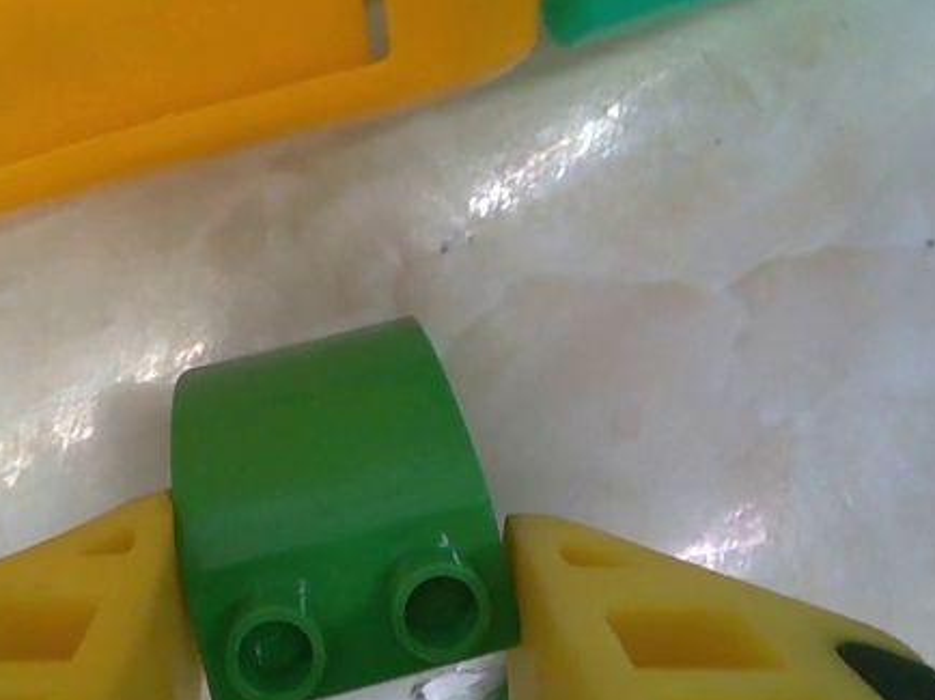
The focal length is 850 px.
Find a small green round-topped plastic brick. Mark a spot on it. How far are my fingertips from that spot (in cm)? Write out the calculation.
Where the fingertips would meet: at (355, 553), depth ≈ 9.4 cm
Small green round-topped plastic brick: at (330, 464), depth ≈ 8.6 cm
Ahead = object depth − fingertip depth = 8.6 − 9.4 = -0.8 cm
Right of the fingertips ≈ -0.3 cm
Down from the fingertips ≈ -1.2 cm
Straight-line distance = √(ahead² + right² + down²) = √((-0.8)² + (-0.3)² + (-1.2)²) = 1.5 cm
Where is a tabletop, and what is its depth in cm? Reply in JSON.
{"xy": [707, 281], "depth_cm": 11.4}
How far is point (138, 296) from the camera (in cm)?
11.0
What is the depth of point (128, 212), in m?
0.11
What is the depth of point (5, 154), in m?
0.07
